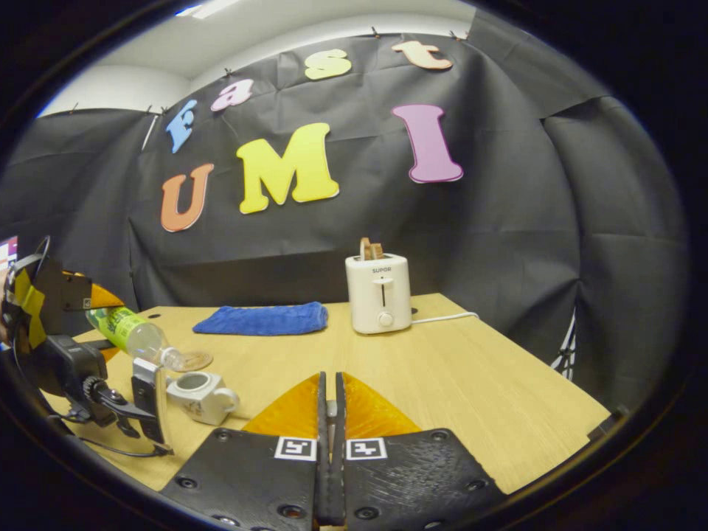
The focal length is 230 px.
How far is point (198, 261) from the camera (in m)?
0.779
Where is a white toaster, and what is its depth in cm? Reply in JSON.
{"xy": [377, 292], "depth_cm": 44.2}
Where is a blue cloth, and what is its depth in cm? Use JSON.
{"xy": [263, 319], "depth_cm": 56.9}
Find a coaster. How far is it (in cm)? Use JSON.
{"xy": [197, 360], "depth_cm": 36.0}
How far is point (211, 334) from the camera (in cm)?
50.8
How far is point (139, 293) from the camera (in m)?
0.884
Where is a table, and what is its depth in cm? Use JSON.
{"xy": [488, 398], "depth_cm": 19.5}
